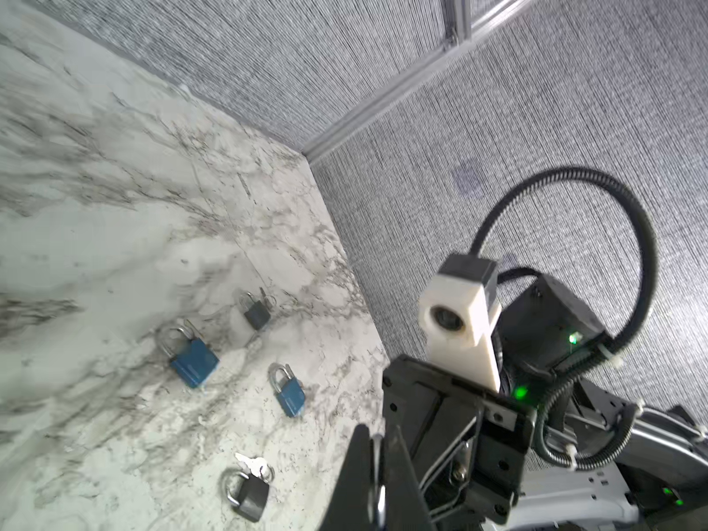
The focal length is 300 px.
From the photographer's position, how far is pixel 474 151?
0.71 meters

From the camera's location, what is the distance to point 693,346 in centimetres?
55.1

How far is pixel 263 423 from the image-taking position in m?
0.36

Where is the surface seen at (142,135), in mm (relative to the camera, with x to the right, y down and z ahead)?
(-262, -151, 394)

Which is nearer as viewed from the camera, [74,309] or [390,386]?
[390,386]

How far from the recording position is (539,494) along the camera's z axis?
15.10 inches

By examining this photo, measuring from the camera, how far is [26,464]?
204 mm

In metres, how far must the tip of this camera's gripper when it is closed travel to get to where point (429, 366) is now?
0.13

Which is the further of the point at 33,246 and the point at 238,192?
the point at 238,192

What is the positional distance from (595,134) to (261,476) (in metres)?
0.83

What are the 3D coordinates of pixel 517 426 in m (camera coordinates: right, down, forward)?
(0.100, 0.092, 0.173)

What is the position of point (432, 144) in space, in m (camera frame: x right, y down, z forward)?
(0.203, -0.285, 0.745)

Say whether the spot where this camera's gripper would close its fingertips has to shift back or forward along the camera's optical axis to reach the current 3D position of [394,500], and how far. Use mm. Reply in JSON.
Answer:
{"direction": "back", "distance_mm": 31}

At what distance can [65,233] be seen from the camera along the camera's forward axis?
0.914ft

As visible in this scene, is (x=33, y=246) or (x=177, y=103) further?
(x=177, y=103)

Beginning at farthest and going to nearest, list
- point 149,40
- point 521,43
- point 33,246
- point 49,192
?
point 521,43, point 149,40, point 49,192, point 33,246

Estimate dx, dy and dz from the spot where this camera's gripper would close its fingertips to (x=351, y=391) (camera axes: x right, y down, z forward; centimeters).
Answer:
(-0.8, 16.3, 44.7)

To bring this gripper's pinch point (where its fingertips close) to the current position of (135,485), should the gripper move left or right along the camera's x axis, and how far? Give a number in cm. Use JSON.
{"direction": "left", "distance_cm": 17.7}

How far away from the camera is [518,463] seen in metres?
0.17

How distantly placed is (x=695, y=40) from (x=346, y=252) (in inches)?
33.12

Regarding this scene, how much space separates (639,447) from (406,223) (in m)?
0.59

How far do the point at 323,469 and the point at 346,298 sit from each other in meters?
0.33

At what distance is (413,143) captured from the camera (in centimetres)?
76.4

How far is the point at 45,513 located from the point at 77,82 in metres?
0.38

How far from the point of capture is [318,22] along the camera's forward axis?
1.802ft

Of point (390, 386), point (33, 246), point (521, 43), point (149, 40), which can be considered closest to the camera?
point (390, 386)

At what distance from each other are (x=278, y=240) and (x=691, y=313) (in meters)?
0.83
